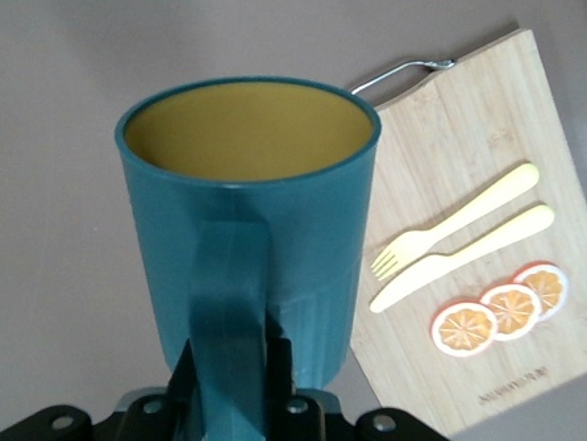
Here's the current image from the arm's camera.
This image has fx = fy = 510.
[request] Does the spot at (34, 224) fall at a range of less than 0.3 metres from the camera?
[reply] No.
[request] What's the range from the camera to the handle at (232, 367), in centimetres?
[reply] 12.6 centimetres.
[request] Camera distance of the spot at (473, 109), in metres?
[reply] 0.412 metres.
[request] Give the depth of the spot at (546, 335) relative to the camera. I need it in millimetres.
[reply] 492 millimetres.
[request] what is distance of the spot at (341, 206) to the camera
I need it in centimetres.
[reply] 13.5 centimetres.
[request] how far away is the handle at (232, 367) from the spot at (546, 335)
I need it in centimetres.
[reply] 45.0 centimetres.
